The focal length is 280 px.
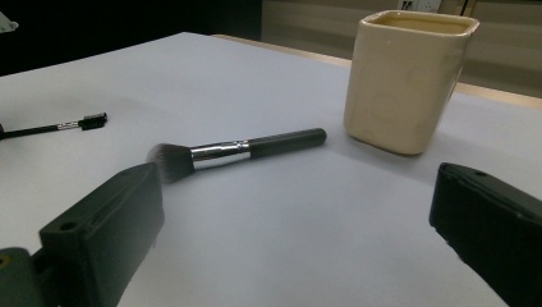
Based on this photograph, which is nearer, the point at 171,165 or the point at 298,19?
the point at 171,165

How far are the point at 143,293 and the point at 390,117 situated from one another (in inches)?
8.80

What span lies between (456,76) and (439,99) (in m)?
0.02

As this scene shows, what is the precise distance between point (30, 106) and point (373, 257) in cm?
43.1

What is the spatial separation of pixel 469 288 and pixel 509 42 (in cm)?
142.1

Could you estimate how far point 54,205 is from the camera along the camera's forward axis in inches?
8.41

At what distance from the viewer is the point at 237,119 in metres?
0.32

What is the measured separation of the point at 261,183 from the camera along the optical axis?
23.0 cm

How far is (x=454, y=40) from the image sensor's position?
7.48 inches

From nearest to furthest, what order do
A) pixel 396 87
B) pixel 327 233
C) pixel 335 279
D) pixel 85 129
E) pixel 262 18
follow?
pixel 335 279, pixel 327 233, pixel 396 87, pixel 85 129, pixel 262 18

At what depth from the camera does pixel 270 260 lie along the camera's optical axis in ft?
0.57

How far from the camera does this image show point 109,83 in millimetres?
411

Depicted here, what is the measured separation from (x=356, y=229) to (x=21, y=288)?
179 millimetres

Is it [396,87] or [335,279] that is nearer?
[335,279]

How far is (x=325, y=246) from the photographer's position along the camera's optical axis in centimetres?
18.1

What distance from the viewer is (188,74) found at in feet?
1.42

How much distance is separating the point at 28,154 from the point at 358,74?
1.054ft

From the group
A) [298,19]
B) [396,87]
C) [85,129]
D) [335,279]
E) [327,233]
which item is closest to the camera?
[335,279]

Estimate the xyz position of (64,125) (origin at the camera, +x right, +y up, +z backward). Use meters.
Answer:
(-0.230, 0.030, -0.308)

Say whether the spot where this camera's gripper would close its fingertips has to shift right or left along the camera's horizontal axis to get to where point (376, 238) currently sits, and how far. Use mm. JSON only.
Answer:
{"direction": "right", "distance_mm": 62}

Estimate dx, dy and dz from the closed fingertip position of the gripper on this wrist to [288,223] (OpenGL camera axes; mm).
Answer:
(4, -43, -84)

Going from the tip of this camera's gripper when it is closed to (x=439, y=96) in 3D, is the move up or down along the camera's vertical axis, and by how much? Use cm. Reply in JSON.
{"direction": "up", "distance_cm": 5.0}

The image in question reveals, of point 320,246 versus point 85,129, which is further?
point 85,129

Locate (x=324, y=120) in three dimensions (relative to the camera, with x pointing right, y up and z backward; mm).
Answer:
(60, 36, -310)

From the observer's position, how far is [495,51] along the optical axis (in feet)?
3.87

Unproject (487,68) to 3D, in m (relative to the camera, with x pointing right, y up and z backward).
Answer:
(0.965, 0.375, -1.224)

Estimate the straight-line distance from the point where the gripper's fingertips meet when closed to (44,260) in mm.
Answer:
81
